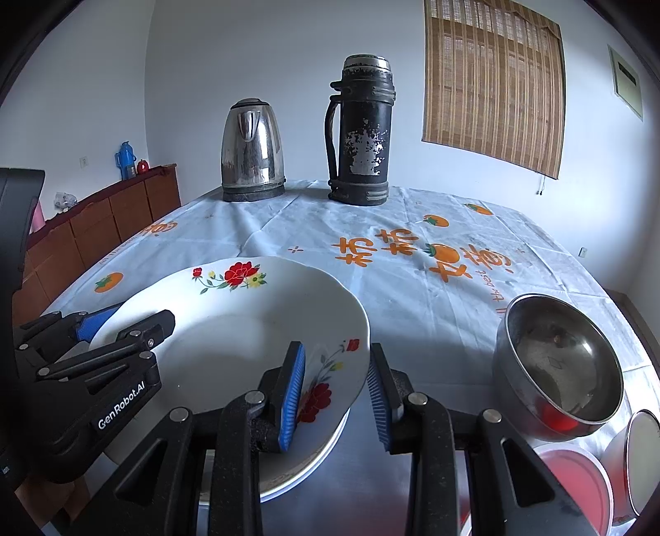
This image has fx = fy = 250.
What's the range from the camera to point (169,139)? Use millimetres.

It's roughly 1741 millimetres from the lens.

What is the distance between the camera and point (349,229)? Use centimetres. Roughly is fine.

Close to 39 centimetres.

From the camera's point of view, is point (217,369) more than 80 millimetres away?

Yes

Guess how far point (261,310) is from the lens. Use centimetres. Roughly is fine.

Depth: 18 centimetres.

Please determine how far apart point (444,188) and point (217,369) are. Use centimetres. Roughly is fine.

They're about 185 centimetres apart.

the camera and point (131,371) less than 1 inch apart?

No

